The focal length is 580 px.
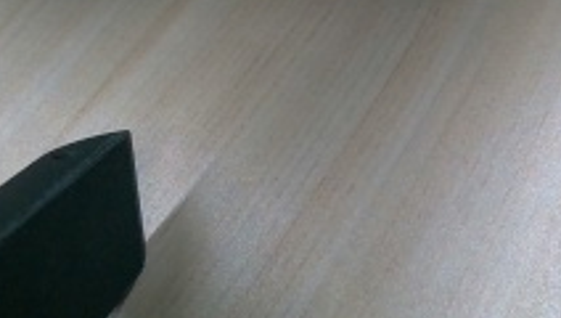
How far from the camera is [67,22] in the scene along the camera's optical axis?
0.408ft

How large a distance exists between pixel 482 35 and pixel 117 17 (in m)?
0.076

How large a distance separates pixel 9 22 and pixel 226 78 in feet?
0.159

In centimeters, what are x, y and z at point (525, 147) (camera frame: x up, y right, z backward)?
(0.2, 4.5, -10.1)

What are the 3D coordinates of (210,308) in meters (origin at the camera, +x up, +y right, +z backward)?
(-0.024, -0.011, -0.098)

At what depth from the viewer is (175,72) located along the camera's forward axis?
11.6cm

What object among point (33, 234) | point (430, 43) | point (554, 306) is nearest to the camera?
point (33, 234)

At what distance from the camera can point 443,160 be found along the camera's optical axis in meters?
0.102

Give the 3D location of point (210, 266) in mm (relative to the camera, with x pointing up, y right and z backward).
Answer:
(-18, -11, -101)

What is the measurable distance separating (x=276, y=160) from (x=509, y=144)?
0.043 m

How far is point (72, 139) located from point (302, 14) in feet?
0.165

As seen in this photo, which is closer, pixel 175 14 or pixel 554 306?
pixel 554 306

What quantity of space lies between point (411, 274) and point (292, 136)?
3.3 centimetres

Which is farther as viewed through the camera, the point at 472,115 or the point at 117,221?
the point at 472,115

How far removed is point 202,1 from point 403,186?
5.8 cm

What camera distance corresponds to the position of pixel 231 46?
0.117 metres

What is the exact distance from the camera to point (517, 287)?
0.301 feet

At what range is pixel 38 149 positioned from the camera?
0.373 ft

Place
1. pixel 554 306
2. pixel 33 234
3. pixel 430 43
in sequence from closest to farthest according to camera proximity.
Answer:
pixel 33 234, pixel 554 306, pixel 430 43

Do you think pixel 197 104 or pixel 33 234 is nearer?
pixel 33 234

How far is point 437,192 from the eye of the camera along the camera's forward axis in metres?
0.100

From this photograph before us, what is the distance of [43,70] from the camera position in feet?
0.396

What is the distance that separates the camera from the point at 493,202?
98 millimetres
